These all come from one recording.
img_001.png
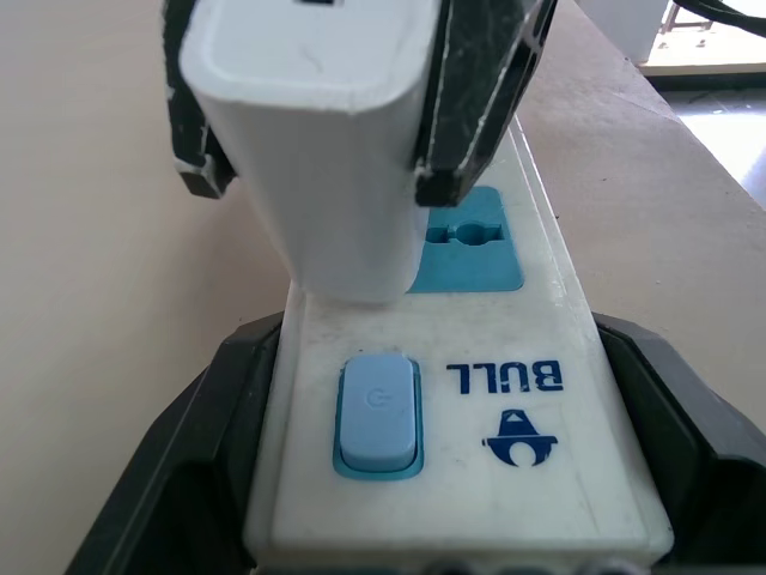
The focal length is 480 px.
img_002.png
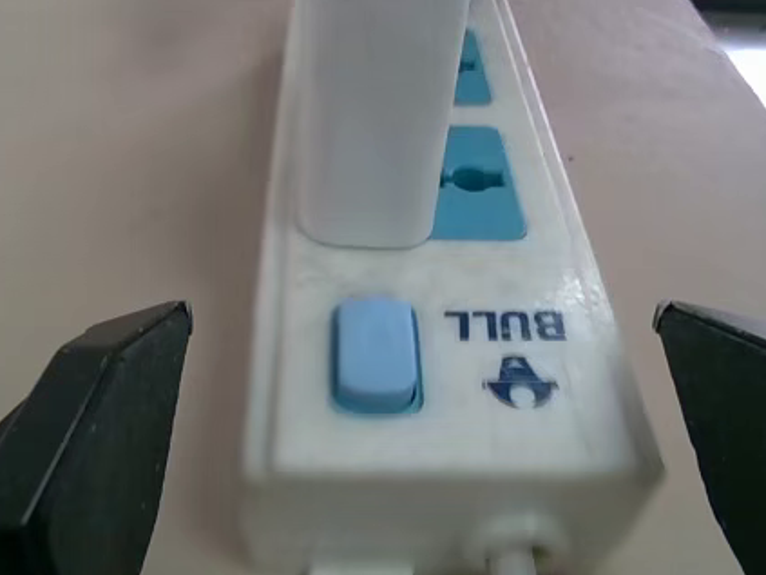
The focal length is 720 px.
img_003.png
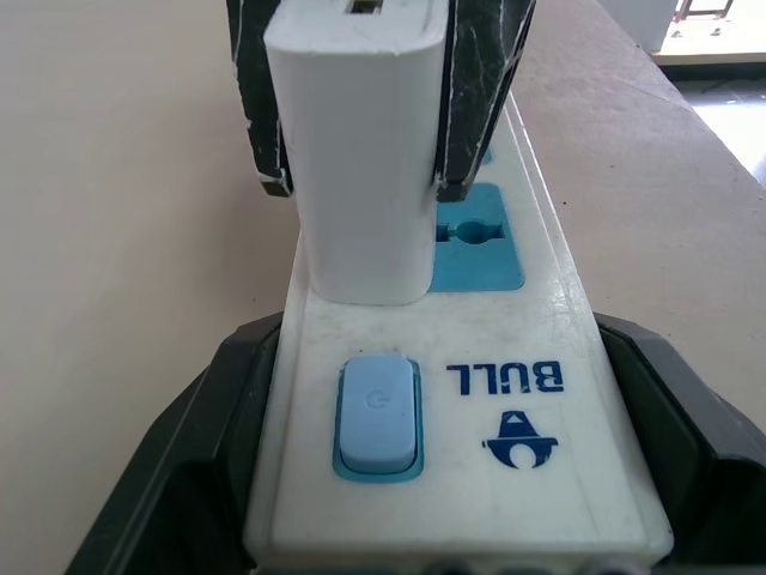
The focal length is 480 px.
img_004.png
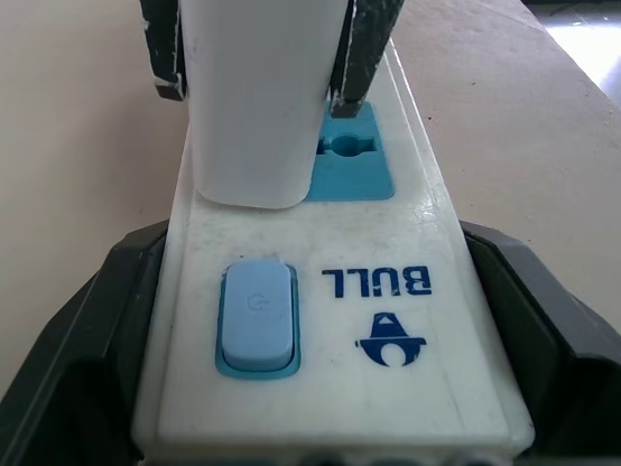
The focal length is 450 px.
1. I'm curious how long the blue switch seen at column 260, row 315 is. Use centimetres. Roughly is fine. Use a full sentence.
At its longest, the blue switch seen at column 260, row 315 measures roughly 2 cm.
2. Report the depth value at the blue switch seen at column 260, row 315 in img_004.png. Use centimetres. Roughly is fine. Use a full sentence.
Looking through the camera, the blue switch seen at column 260, row 315 in img_004.png is about 7 cm away.
